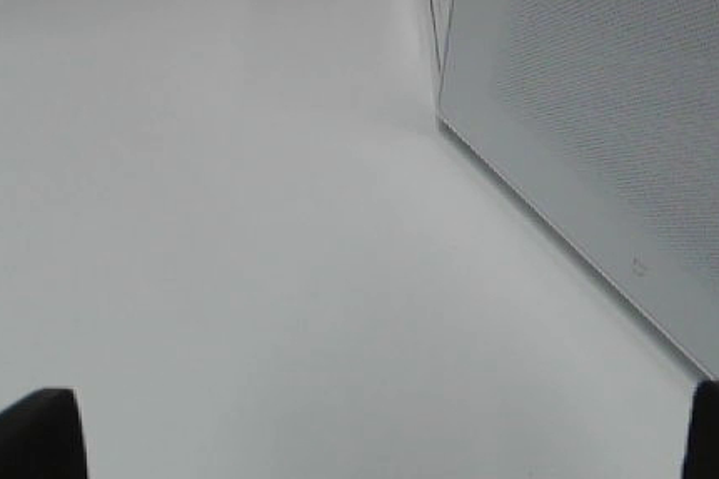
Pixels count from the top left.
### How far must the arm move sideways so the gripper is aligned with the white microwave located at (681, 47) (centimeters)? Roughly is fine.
Right 13 centimeters

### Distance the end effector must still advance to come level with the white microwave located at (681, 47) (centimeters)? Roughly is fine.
26 centimeters

